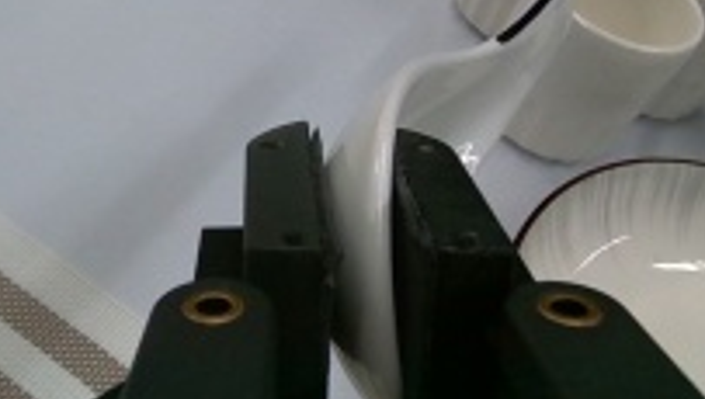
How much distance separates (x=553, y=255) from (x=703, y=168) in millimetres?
68

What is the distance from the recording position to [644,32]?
30.5 centimetres

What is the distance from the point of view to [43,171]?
24.7 cm

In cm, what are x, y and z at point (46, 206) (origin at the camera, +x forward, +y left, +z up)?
(24.0, 10.1, -0.2)

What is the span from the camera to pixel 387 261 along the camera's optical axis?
0.086 metres

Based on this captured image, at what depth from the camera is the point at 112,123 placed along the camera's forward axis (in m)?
0.267

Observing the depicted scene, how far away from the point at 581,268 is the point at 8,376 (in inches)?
7.14

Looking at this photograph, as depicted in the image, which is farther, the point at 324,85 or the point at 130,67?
the point at 324,85

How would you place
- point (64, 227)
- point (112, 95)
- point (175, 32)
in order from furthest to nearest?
point (175, 32) > point (112, 95) > point (64, 227)

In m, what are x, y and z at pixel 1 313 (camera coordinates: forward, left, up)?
(0.216, 0.103, -0.034)

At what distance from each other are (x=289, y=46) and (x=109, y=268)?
129mm

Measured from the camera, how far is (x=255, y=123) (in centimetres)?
28.6

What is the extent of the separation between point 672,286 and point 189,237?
0.167 m

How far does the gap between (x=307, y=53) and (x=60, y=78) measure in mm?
102

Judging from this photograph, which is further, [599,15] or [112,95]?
[599,15]

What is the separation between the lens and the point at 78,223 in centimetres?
24.0

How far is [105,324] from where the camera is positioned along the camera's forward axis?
8.77 inches

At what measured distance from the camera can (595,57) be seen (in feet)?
0.875

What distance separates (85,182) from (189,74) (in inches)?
2.59

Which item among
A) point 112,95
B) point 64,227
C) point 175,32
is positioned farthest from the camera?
point 175,32

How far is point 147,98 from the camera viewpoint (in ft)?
0.913

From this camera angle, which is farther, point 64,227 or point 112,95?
point 112,95

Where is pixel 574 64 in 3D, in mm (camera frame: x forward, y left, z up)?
(272, -78, 48)
